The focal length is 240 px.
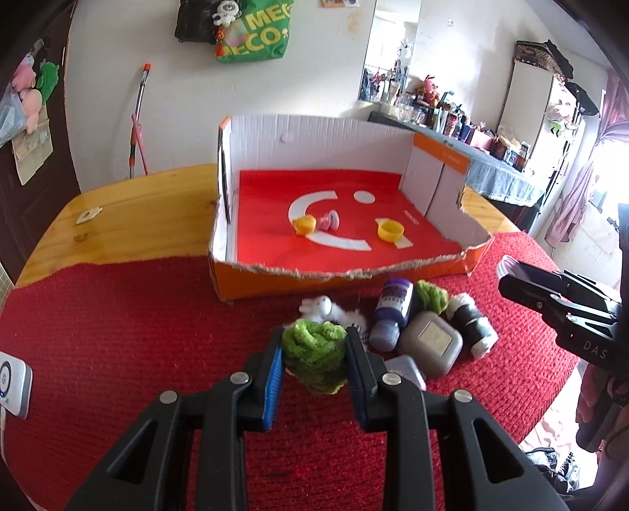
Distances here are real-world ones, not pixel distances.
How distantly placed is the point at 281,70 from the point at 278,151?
1.053 meters

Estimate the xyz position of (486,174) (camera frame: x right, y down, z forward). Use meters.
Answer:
(0.785, -0.446, 0.840)

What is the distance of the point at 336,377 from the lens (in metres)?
0.102

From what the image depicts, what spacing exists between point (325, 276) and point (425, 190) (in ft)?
0.833

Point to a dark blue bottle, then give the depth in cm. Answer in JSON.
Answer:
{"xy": [393, 311], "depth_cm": 16.7}

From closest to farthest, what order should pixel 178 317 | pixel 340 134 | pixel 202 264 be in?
pixel 178 317
pixel 202 264
pixel 340 134

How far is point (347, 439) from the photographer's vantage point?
12.2 centimetres

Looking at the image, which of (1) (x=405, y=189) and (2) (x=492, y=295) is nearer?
(2) (x=492, y=295)

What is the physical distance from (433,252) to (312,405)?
0.208m

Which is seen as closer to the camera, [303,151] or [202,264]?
[202,264]

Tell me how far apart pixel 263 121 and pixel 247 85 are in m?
1.032

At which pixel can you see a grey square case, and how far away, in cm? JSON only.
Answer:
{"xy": [430, 342], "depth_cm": 15.7}

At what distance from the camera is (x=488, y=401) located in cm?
13.8

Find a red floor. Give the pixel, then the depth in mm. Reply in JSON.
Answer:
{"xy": [331, 258], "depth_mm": 228}

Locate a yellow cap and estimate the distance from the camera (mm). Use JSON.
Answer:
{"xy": [390, 230], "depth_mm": 275}

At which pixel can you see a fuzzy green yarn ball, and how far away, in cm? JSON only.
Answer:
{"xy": [315, 346], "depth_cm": 10.0}

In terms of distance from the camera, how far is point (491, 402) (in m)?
0.137

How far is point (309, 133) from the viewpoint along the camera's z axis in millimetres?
293

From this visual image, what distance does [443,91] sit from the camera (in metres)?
1.049

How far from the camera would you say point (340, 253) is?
9.28 inches

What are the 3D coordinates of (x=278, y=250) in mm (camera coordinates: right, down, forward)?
(-36, -20, 229)

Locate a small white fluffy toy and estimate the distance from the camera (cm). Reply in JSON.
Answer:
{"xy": [322, 307], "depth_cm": 16.9}

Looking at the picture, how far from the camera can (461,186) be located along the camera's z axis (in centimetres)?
24.7
